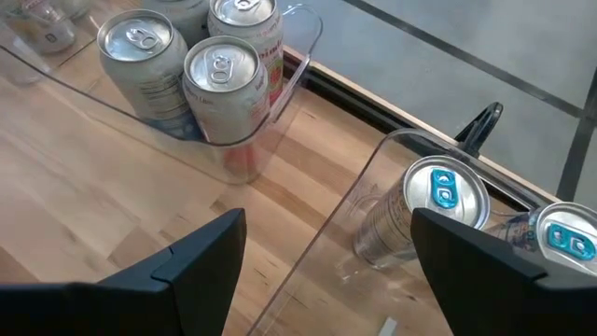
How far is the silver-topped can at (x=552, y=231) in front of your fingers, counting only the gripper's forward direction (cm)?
About 5 cm
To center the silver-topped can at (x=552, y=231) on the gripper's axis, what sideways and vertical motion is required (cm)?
13 cm right, then 4 cm down
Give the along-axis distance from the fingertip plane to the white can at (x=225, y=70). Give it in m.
About 0.13 m
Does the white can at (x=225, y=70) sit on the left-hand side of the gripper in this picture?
Yes
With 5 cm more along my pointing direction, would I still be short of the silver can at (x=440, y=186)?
Yes
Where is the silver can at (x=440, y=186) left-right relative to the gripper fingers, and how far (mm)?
71 mm right
